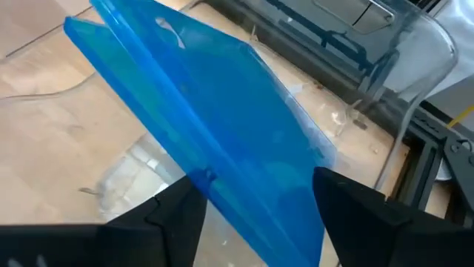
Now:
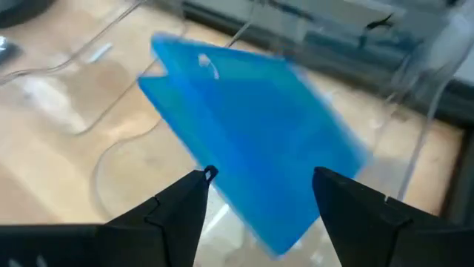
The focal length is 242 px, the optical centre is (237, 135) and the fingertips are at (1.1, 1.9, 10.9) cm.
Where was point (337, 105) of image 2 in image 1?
[302, 101]
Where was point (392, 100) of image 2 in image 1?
[357, 107]
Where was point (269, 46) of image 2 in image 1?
[243, 20]
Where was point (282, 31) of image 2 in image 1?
[258, 8]
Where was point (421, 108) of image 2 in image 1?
[380, 121]
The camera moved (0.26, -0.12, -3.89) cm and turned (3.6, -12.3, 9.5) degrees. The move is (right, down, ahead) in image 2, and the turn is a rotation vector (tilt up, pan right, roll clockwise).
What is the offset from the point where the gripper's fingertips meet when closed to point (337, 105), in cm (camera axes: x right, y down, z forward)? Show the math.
Same point in image 1: (302, 101)
Lens distortion: small
Corrected for the turn = (302, 101) rotated by (-3.6, 12.3, -9.5) degrees = (355, 99)
Parallax in x = 355 - 337 = 18 px
Pixels from centre = 355 - 237 = 118 px
Depth = (focal length · move right - pixels from centre · move ahead) / parallax = (242 · 0.26 - 118 · (-3.89)) / 18 = (62.92 - (-459.02)) / 18 = 521.94 / 18 = 29.0 cm
Right of the camera = (x - centre x) · depth / focal length = (337 - 237) · 29.0 / 242 = 12.0 cm
Down from the camera = (y - centre y) · depth / focal length = (105 - 135) · 29.0 / 242 = -3.6 cm
From the fingertips = (right, down, depth) - fingertips = (12.0, -3.6, 29.0) - (1.1, 1.9, 10.9) = (10.9, -5.5, 18.1) cm
If I closed now, would that point be between the fingertips? no
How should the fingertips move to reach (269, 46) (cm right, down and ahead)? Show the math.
Same point in image 1: (243, 20)
Lens distortion: small
Corrected for the turn = (243, 20) rotated by (-3.6, 12.3, -9.5) degrees = (277, 32)
Parallax in y = 32 - 46 = -14 px
Pixels from centre = 32 - 135 = -103 px
Depth = (focal length · move down - pixels from centre · move ahead) / parallax = (242 · (-0.12) - (-103) · (-3.89)) / (-14) = (-29.04 - 400.67) / (-14) = -429.71 / (-14) = 30.7 cm
Right of the camera = (x - centre x) · depth / focal length = (269 - 237) · 30.7 / 242 = 4.1 cm
Down from the camera = (y - centre y) · depth / focal length = (46 - 135) · 30.7 / 242 = -11.3 cm
From the fingertips = (right, down, depth) - fingertips = (4.1, -11.3, 30.7) - (1.1, 1.9, 10.9) = (3.0, -13.2, 19.8) cm
If I closed now, would that point be between the fingertips? no
